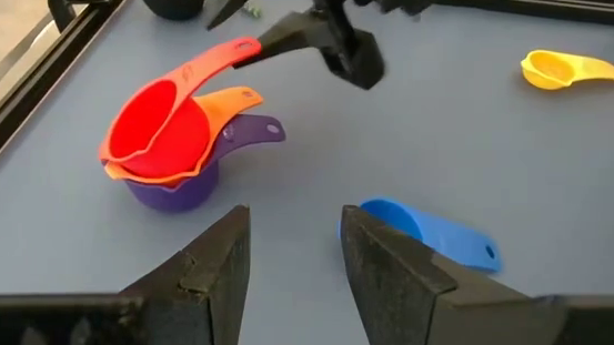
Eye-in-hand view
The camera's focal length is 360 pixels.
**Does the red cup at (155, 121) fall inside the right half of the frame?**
no

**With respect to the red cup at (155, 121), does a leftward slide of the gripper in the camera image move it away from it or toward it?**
toward it

